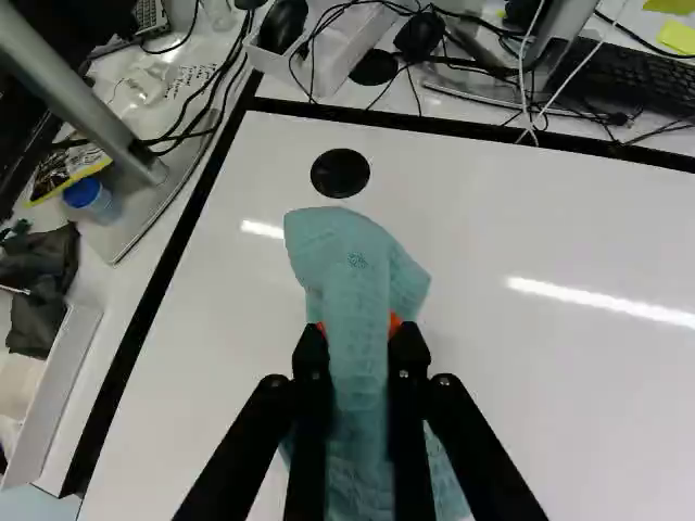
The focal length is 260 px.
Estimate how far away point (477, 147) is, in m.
0.388
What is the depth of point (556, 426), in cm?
27.3
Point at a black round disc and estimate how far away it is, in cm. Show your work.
Position in the image: (341, 170)
Edges: (311, 173), (369, 173)
Size in pixels = 369 - 311 = 58 px
Actual size ≈ 8.8 cm
Distance = focal length × actual size / size in pixels = 260 × 8.8 / 58 = 39.4 cm
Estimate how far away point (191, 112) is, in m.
0.489
